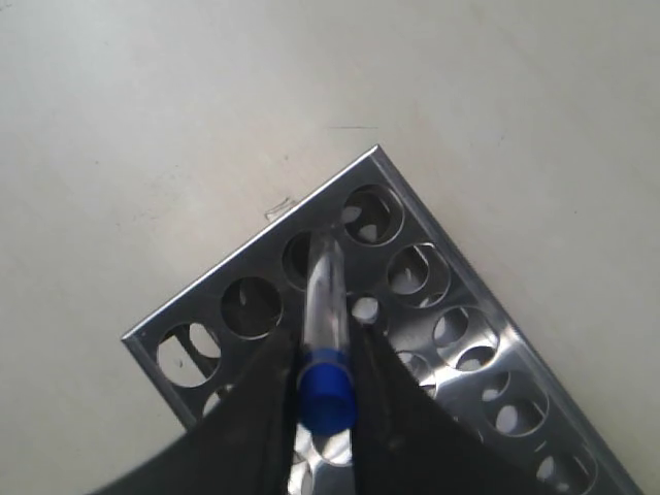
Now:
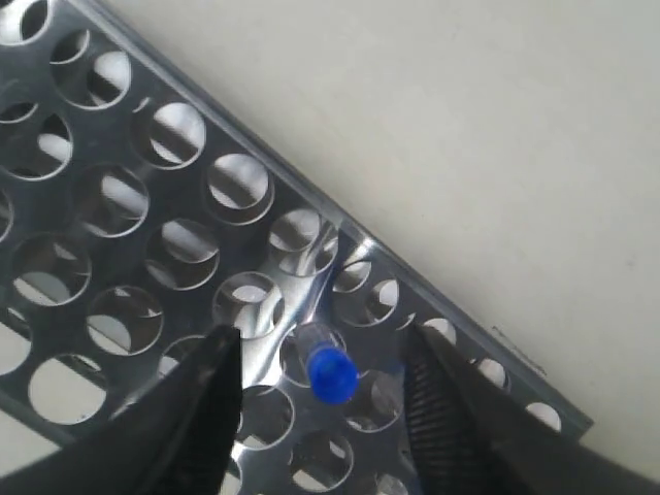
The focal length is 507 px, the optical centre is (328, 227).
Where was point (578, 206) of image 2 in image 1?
out of view
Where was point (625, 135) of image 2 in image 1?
out of view
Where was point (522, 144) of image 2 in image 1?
out of view
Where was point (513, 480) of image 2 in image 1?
on the gripper
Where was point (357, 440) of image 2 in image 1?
out of view
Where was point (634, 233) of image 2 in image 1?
out of view
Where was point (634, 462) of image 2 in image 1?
out of view
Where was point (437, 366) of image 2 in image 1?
on the gripper
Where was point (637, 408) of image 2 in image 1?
out of view
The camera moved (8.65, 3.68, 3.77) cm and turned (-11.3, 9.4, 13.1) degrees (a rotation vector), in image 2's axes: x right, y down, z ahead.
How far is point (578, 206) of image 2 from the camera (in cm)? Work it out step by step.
Match in image 1: out of view, so can't triangulate
Depth ≈ 26.5 cm
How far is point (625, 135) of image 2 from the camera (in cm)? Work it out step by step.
Match in image 1: out of view, so can't triangulate
Depth ≈ 26.3 cm
